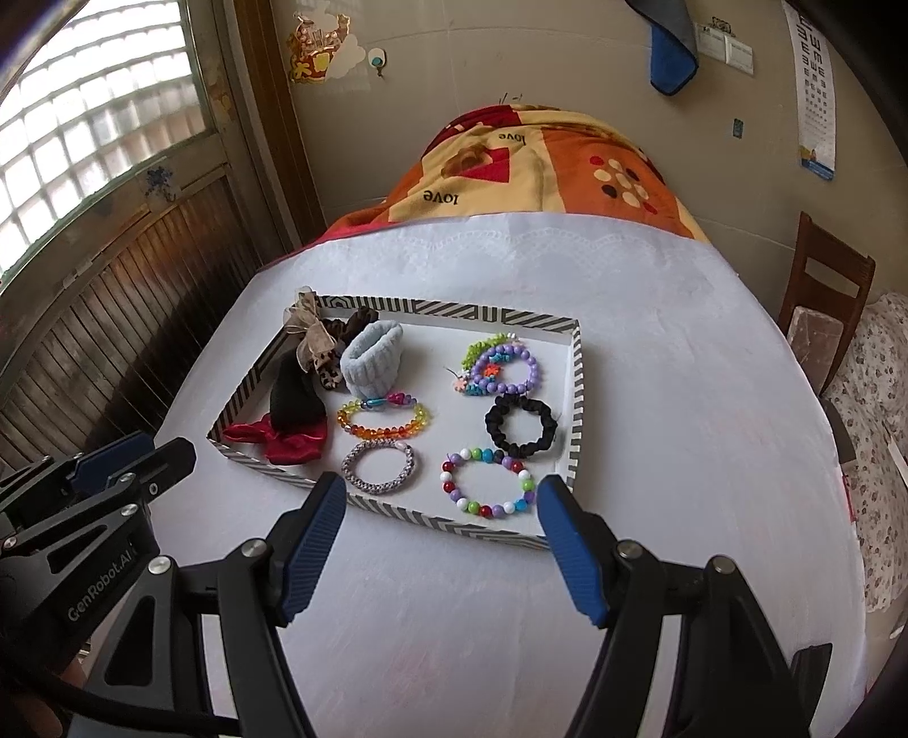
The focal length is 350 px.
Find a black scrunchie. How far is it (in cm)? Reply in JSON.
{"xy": [503, 406], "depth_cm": 30.7}
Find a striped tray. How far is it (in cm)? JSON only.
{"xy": [531, 326], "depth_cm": 35.8}
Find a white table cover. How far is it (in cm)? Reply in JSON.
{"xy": [427, 631], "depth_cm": 20.1}
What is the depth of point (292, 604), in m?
0.07
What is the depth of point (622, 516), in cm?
23.7
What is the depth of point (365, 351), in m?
0.33
